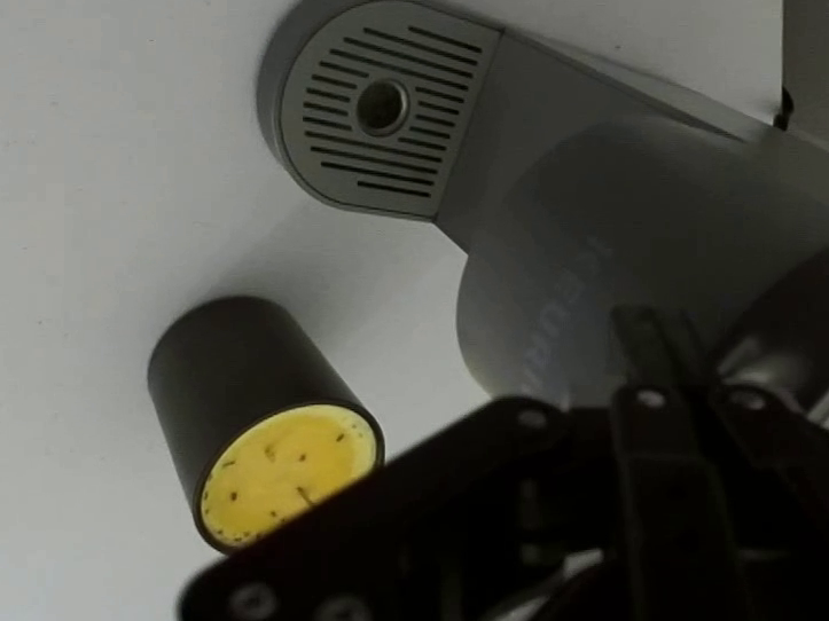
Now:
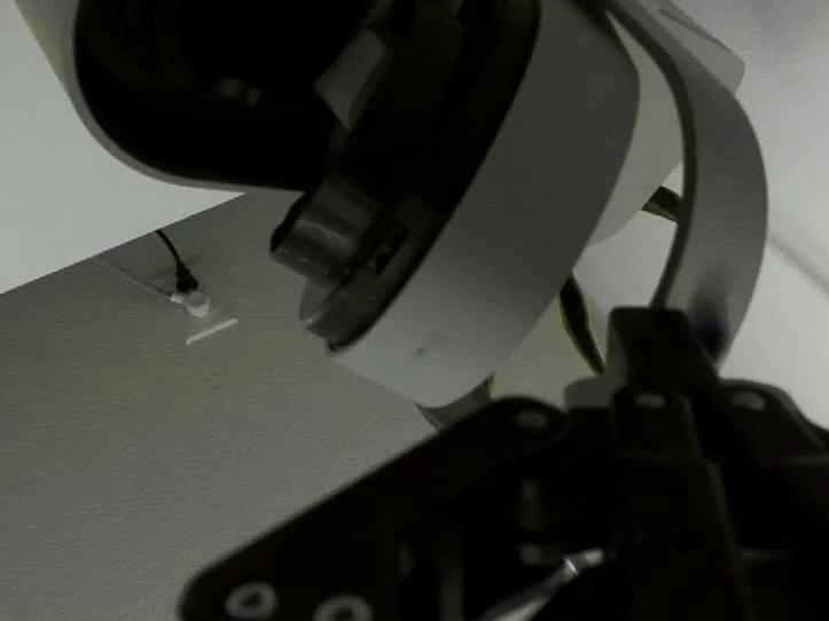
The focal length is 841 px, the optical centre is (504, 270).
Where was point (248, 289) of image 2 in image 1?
hidden
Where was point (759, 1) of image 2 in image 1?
out of view
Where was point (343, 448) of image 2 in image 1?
out of view
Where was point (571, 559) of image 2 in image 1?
on the gripper
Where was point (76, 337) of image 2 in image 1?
hidden
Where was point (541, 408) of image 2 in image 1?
on the gripper
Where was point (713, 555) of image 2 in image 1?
on the gripper
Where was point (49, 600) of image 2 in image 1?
out of view
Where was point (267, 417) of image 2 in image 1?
out of view
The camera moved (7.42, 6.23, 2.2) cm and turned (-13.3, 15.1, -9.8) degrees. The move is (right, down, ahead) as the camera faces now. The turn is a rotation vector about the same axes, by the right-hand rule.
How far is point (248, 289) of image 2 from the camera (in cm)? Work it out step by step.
Match in image 1: hidden, so can't triangulate
Depth ≈ 113.1 cm
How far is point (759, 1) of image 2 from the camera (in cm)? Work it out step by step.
Match in image 1: out of view, so can't triangulate
Depth ≈ 69.2 cm
